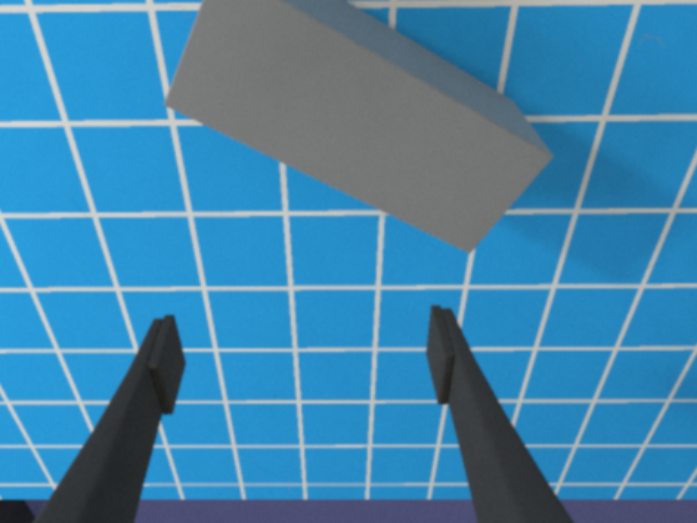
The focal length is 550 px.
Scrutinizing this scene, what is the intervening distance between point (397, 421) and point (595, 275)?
13.3 centimetres

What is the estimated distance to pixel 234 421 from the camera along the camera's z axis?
1.012 ft

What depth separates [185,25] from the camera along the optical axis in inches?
7.19

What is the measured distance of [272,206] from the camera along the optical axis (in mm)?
225

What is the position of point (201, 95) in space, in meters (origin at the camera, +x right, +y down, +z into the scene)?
(-0.041, -0.046, 0.149)

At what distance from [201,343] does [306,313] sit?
57 millimetres

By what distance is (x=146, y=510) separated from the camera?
1.758 meters

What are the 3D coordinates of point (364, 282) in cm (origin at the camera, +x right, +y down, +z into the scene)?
(0.7, 1.0, 25.1)

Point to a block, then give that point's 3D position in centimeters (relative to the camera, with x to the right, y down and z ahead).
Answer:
(352,101), at (0.1, -4.4, 15.2)

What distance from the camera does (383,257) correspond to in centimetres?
24.2

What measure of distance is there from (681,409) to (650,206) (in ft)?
0.472

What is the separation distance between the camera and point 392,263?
244mm

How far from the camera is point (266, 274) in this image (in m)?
0.246

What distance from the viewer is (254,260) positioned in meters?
0.242
